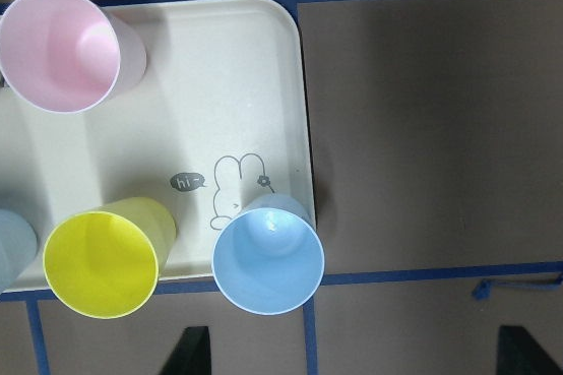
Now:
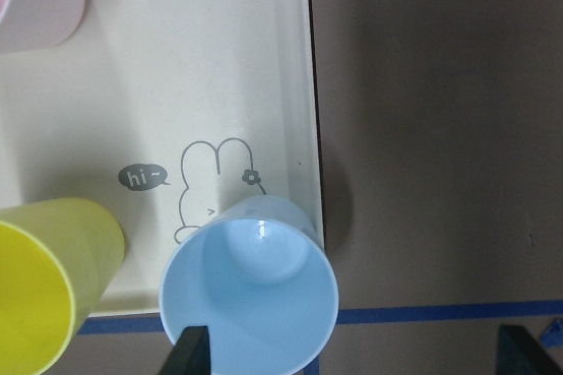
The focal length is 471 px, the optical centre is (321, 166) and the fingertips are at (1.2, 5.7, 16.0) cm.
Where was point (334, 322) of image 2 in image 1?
[321, 278]
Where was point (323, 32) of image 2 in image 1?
[312, 78]
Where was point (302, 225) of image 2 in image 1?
[300, 213]
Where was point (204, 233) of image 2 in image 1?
[235, 221]
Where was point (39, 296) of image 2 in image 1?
[121, 265]
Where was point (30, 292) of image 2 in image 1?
[116, 262]
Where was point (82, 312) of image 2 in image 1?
[160, 272]
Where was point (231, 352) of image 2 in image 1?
[255, 296]
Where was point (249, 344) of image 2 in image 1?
[267, 293]
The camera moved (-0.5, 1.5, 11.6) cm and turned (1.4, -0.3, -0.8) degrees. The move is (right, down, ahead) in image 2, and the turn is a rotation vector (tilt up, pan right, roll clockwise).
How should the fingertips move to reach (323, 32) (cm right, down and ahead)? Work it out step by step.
Match in image 1: (312, 78)
Lens distortion: small
With the camera's turn undone = (312, 78) rotated by (-1.4, 0.3, 0.8) degrees = (316, 90)
Disparity in y = 90 - 32 = 58 px
Pixels from centre = 90 - 166 = -76 px
Depth = (focal length · move down - pixels from centre · move ahead) / disparity = (471 · 1.5 - (-76) · 11.6) / 58 = (706.5 - (-881.6)) / 58 = 1588.1 / 58 = 27.4 cm
Right of the camera = (x - centre x) · depth / focal length = (323 - 321) · 27.4 / 471 = 0.1 cm
Down from the camera = (y - centre y) · depth / focal length = (32 - 166) · 27.4 / 471 = -7.8 cm
Offset = (right, down, depth) - fingertips = (0.1, -7.8, 27.4) - (1.2, 5.7, 16.0) = (-1.1, -13.5, 11.4) cm
Would the fingertips close on that exact spot? no
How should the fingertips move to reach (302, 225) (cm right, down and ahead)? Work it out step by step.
Match in image 1: (300, 213)
Lens distortion: small
With the camera's turn undone = (300, 213) rotated by (-1.4, 0.3, 0.8) degrees = (302, 224)
Disparity in y = 224 - 225 = -1 px, too small to triangulate
Depth by eye ≈ 22.8 cm
Right of the camera = (x - centre x) · depth / focal length = (302 - 321) · 22.8 / 471 = -0.9 cm
Down from the camera = (y - centre y) · depth / focal length = (225 - 166) · 22.8 / 471 = 2.9 cm
Offset = (right, down, depth) - fingertips = (-0.9, 2.9, 22.8) - (1.2, 5.7, 16.0) = (-2.1, -2.8, 6.8) cm
Would the fingertips close on that exact spot? no
